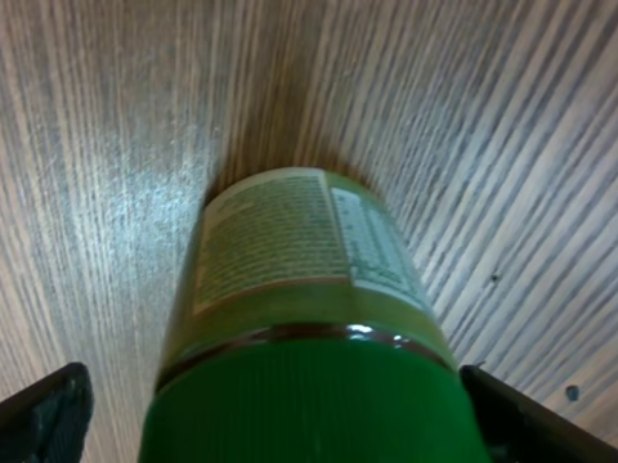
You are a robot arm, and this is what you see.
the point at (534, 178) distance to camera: 5in
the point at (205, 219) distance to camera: 5in
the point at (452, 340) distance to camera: 7in
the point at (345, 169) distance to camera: 5in
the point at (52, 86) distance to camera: 4in
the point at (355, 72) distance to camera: 4in
